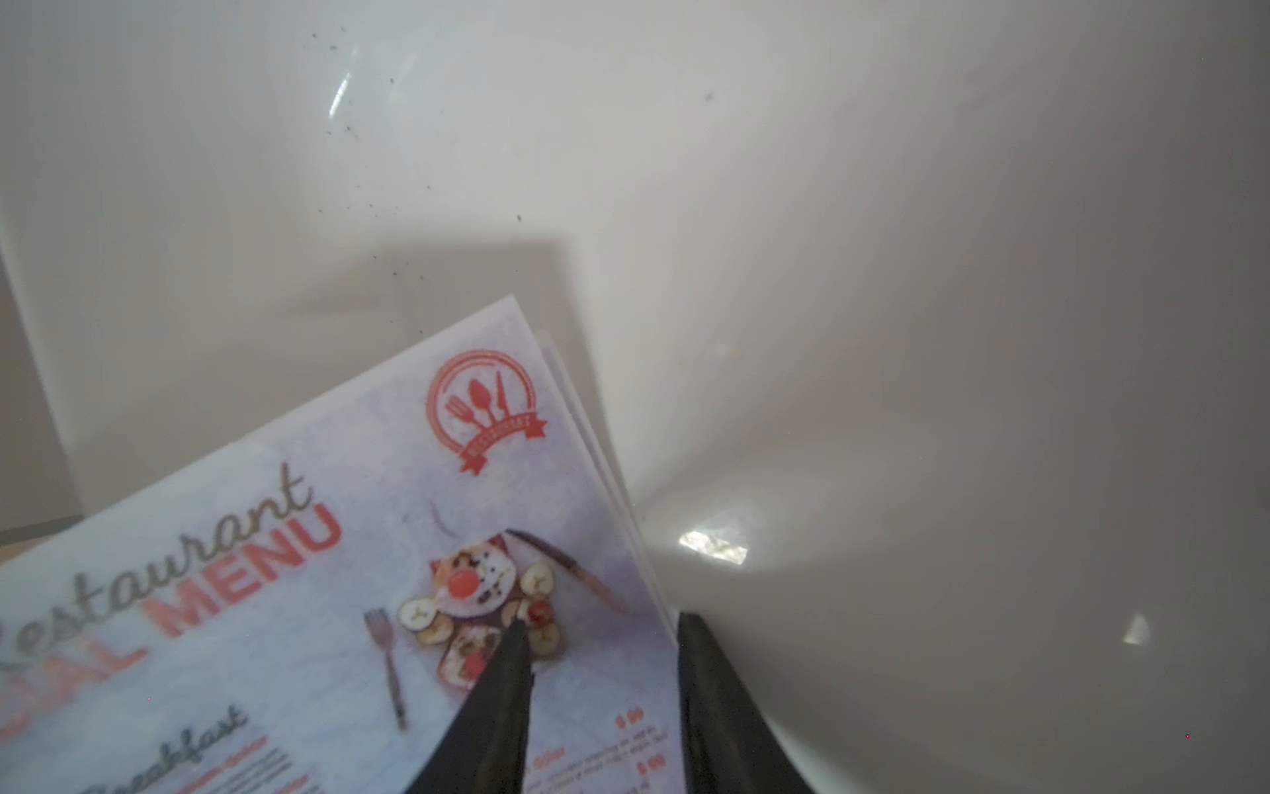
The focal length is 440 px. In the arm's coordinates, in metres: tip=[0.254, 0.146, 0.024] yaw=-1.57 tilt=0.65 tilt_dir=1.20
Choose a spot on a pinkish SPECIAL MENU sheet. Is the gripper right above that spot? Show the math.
Pinkish SPECIAL MENU sheet: pixel (253, 632)
Going straight down, the gripper lands at: (612, 644)
Error right in the image ≈ -0.057 m
Error up in the image ≈ 0.005 m
Image right, in the arm's axes = (cos(yaw), sin(yaw)) = (cos(-1.57), sin(-1.57)) = (0.001, -1.000)
Image up, in the arm's axes = (-sin(yaw), cos(yaw)) = (1.000, 0.001)
Move = error right · image right + error up · image up = -0.057 · (0.001, -1.000) + 0.005 · (1.000, 0.001) = (0.005, 0.057) m
Goal = tip + move = (0.254, 0.146) + (0.005, 0.057) = (0.259, 0.203) m
Distance to move = √(0.005² + 0.057²) = 0.057 m
Lined up (within 0.02 m)? 0.057 ≥ 0.02, so no
